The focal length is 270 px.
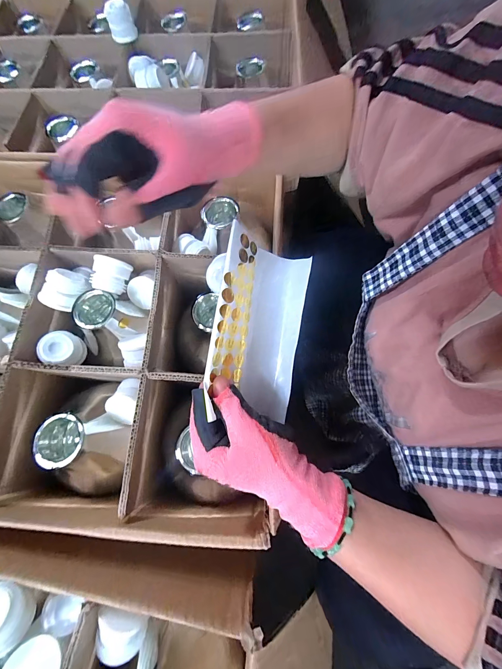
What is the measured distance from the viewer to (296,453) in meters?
0.22

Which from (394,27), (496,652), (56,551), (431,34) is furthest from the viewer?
(394,27)

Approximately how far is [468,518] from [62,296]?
1.428 ft

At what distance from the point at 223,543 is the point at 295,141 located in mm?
376

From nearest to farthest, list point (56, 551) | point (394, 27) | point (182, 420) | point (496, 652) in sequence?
1. point (496, 652)
2. point (56, 551)
3. point (182, 420)
4. point (394, 27)

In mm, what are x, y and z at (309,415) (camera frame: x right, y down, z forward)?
(123, 173, 576)

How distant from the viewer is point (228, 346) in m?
0.23

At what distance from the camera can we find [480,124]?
175 mm

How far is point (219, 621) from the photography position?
0.22 m

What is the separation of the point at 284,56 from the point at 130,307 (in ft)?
1.82

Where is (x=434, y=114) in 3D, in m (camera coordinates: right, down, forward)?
(0.137, -0.164, 0.203)

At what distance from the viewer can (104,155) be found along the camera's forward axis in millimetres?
157

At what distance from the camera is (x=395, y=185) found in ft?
0.78

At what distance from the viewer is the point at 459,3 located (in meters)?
1.27

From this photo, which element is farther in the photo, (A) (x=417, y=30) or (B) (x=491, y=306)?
(A) (x=417, y=30)

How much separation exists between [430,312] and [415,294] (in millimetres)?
20

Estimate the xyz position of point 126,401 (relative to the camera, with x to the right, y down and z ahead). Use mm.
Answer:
(-137, 74, 299)

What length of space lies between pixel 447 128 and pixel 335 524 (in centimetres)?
29.9

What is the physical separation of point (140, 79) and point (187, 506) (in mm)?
630

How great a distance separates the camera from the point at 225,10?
21.49 inches

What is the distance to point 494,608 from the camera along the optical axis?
0.18 metres

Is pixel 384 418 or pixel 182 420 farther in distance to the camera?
pixel 182 420

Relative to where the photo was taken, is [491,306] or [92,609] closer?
[491,306]
